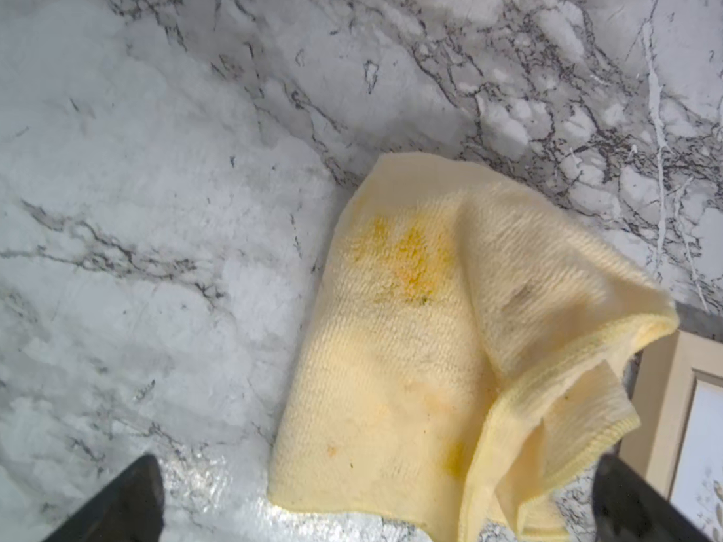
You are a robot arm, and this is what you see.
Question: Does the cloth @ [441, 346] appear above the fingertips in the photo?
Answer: yes

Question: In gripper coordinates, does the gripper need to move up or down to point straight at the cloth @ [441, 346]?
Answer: down

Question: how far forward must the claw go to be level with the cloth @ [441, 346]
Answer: 8.1 cm

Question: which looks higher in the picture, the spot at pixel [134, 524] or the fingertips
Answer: the fingertips

